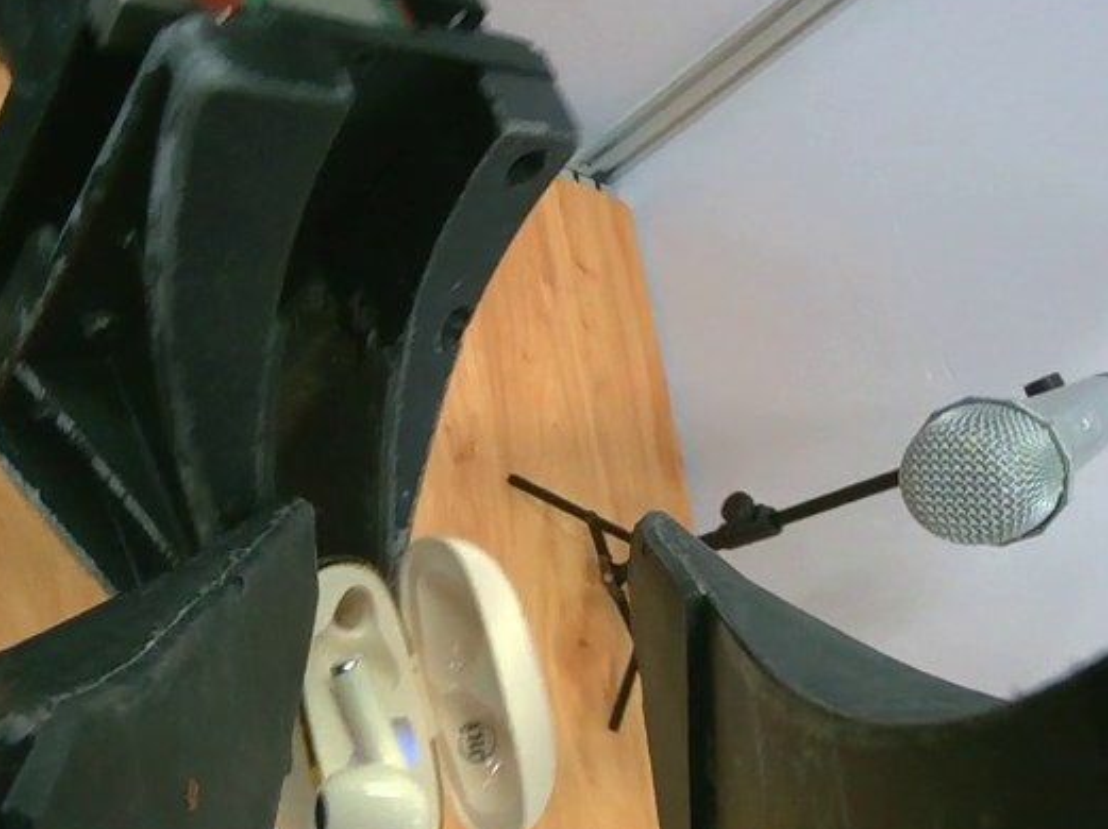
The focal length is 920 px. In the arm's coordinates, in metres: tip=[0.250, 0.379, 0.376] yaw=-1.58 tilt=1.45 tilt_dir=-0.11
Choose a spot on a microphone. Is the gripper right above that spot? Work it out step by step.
Microphone: pixel (992, 470)
Where the gripper would land: (400, 559)
Error right in the picture ~ 0.184 m
Error up in the picture ~ 0.064 m
Picture right, in the arm's axes = (cos(yaw), sin(yaw)) = (cos(-1.58), sin(-1.58)) = (-0.009, -1.000)
Picture up, in the arm's axes = (-sin(yaw), cos(yaw)) = (1.000, -0.009)
Move = error right * picture right + error up * picture up = 0.184 * (-0.009, -1.000) + 0.064 * (1.000, -0.009) = (0.062, -0.185) m
Target = tip + move = (0.250, 0.379) + (0.062, -0.185) = (0.312, 0.194) m
Distance to move = sqrt(0.062**2 + (-0.185)**2) = 0.195 m
Lined up (within 0.02 m)? 0.195 >= 0.02, so no
